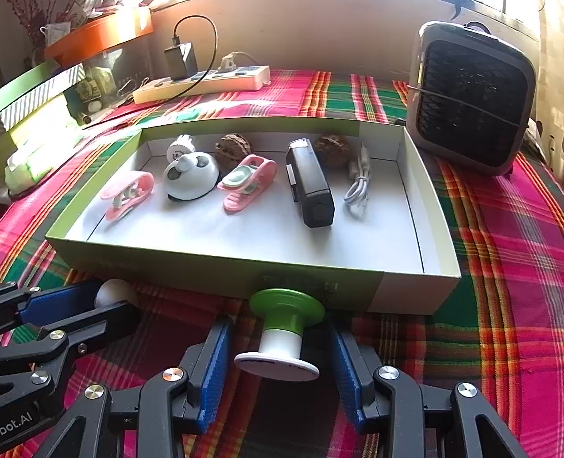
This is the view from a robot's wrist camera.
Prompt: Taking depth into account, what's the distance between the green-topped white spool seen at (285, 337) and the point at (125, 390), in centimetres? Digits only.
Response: 6.2

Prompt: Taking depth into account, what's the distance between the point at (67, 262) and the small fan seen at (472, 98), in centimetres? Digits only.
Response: 33.9

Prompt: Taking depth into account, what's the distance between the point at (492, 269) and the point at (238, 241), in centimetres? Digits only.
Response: 16.8

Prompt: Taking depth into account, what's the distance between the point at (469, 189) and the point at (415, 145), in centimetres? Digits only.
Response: 7.1

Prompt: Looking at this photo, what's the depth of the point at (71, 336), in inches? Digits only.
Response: 3.3

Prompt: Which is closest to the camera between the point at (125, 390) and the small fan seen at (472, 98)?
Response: point at (125, 390)

